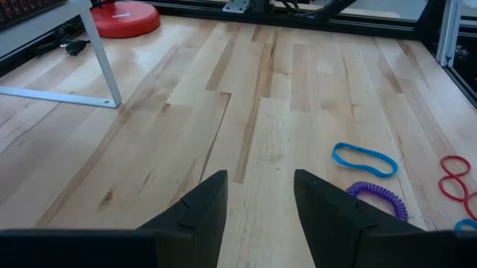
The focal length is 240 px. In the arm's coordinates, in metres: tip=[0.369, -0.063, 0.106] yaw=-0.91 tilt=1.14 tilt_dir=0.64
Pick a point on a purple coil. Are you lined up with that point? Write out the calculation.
Purple coil: at (360, 186)
Where the gripper would land if lowered vertically: (246, 266)
Error right in the picture ~ 0.119 m
Error up in the picture ~ 0.076 m
Picture right, in the arm's axes = (cos(yaw), sin(yaw)) = (cos(-0.91), sin(-0.91)) = (0.614, -0.790)
Picture up, in the arm's axes = (-sin(yaw), cos(yaw)) = (0.790, 0.614)
Move = error right * picture right + error up * picture up = 0.119 * (0.614, -0.790) + 0.076 * (0.790, 0.614) = (0.133, -0.047) m
Target = tip + move = (0.369, -0.063) + (0.133, -0.047) = (0.502, -0.110) m
Distance to move = sqrt(0.133**2 + (-0.047)**2) = 0.141 m
Lined up (within 0.02 m)? 0.141 >= 0.02, so no
